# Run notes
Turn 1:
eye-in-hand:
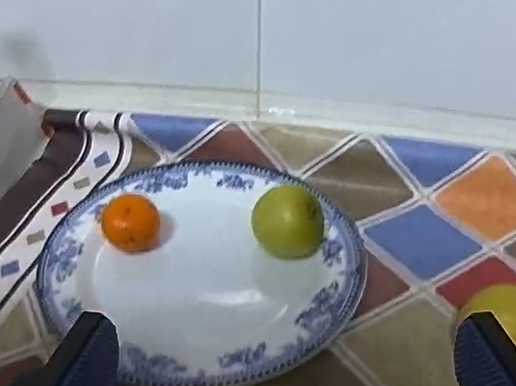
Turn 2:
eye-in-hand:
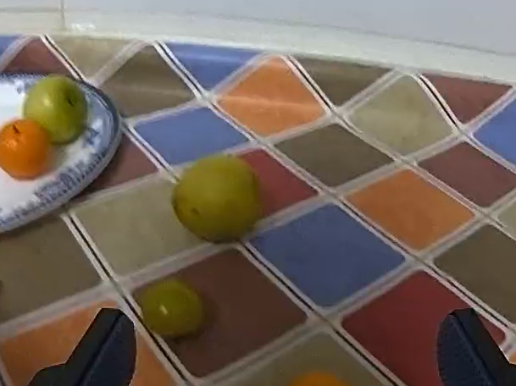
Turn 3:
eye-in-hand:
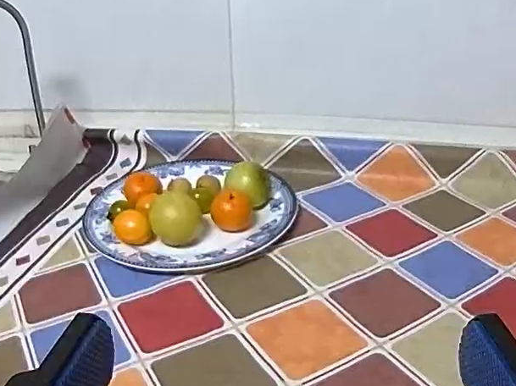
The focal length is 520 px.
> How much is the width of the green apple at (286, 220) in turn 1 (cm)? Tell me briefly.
The green apple at (286, 220) in turn 1 is roughly 4.9 centimeters across.
